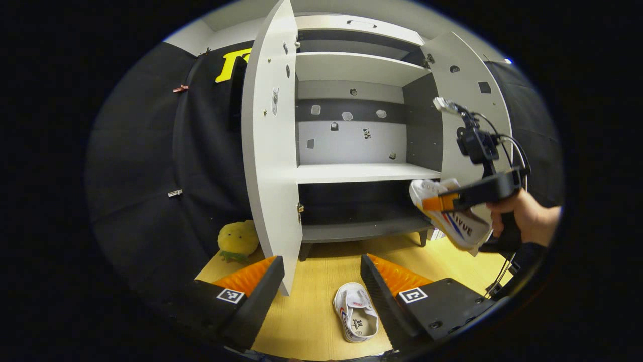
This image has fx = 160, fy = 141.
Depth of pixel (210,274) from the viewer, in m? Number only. 0.372
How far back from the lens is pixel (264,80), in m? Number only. 0.160
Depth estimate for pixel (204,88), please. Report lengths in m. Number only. 0.589
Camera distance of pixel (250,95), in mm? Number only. 140
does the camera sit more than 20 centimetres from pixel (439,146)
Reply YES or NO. YES.
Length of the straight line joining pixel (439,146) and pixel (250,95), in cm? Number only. 53.8
